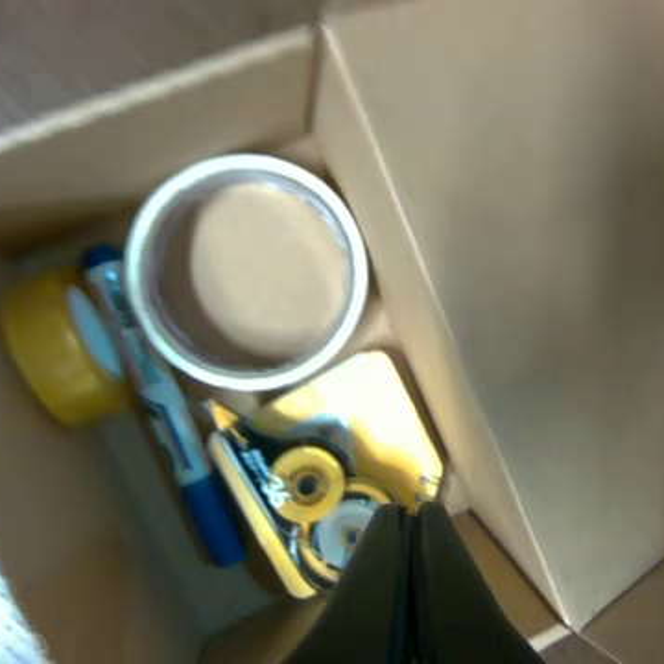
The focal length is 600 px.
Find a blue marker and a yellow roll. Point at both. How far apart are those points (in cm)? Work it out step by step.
Blue marker: pixel (146, 369), depth ≈ 23.3 cm
Yellow roll: pixel (52, 325), depth ≈ 19.9 cm
Offset in the image plane ≈ 2.4 cm
Depth offset = 23.3 - 19.9 = 3.4 cm
Straight-line distance = sqrt(offset in the image plane^2 + depth offset^2) = sqrt(2.4^2 + 3.4^2) = 4.2 cm
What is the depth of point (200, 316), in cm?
25.1
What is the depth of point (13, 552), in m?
0.163
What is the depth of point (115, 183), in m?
0.205
